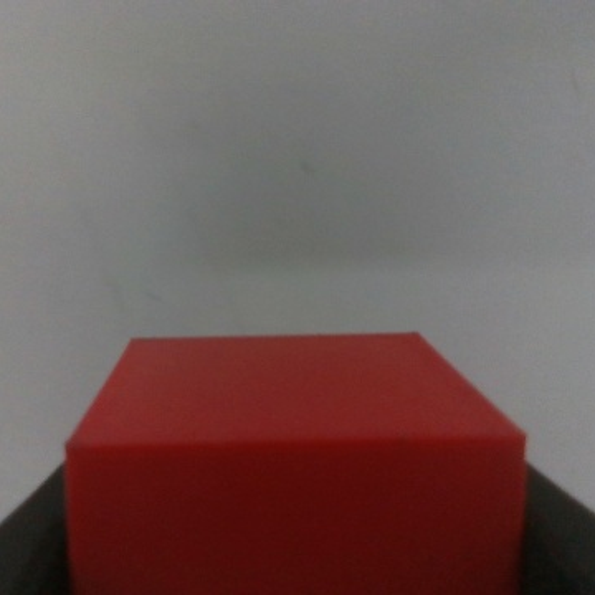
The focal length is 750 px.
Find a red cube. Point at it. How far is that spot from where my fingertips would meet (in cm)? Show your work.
Where the fingertips would meet: at (285, 492), depth ≈ 11.9 cm
Red cube: at (295, 463), depth ≈ 9.7 cm
Forward = object depth - fingertip depth = 9.7 - 11.9 = -2.2 cm
Right of the fingertips ≈ 0.0 cm
Down from the fingertips ≈ -1.0 cm
Distance = √(forward² + right² + down²) = √((-2.2)² + 0.0² + (-1.0)²) = 2.4 cm
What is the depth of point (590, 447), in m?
0.21
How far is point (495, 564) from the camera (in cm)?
9.4
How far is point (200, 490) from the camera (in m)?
0.10
